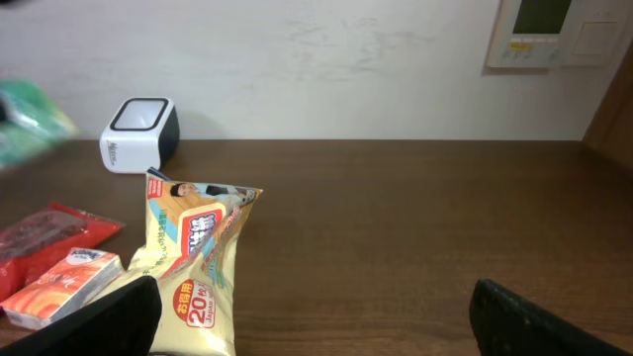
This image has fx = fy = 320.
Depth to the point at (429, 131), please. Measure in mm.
641mm.
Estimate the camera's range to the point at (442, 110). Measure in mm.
619mm.
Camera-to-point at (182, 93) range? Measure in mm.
588mm.
